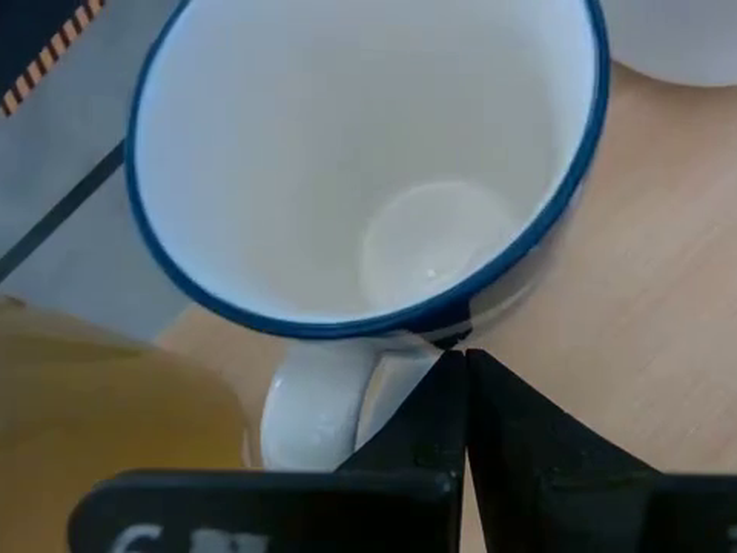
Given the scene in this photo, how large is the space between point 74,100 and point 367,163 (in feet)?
7.017

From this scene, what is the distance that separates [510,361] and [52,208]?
6.483 feet

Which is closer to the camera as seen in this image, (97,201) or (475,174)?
(475,174)

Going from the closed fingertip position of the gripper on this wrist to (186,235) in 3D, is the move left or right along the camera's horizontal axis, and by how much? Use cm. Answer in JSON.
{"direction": "left", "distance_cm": 5.6}

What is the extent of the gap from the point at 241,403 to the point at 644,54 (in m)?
0.197

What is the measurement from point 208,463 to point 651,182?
17.9 cm

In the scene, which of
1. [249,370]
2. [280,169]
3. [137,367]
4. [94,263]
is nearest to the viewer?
[280,169]

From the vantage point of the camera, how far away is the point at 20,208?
1827 mm

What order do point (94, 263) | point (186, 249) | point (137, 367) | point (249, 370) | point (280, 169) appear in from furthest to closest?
point (94, 263)
point (249, 370)
point (137, 367)
point (280, 169)
point (186, 249)

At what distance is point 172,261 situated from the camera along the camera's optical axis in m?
0.092

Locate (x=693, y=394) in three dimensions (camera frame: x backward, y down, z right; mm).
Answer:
(-150, 38, 105)

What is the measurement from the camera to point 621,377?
0.159m

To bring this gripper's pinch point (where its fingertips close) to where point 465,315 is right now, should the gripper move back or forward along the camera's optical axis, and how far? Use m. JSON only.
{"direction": "back", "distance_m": 0.021}

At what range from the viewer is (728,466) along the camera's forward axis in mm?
142

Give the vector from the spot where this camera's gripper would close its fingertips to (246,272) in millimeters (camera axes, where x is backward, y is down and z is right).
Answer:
(-2, -21, -46)

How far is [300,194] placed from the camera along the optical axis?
0.137 m

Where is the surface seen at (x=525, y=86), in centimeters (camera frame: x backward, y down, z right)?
(-11.0, -4.3, 3.6)

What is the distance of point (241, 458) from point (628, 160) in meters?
0.175

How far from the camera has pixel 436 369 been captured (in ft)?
0.305

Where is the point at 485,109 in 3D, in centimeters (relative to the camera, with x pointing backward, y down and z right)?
(-12.6, -4.3, 3.0)

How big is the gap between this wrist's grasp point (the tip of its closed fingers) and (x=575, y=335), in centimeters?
7.7

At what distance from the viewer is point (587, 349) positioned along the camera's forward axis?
0.164 meters

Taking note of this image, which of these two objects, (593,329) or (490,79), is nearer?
(490,79)

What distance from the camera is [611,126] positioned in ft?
0.582

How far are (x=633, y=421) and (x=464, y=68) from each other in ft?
0.399

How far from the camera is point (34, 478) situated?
0.117m

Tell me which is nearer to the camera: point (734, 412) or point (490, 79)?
point (490, 79)
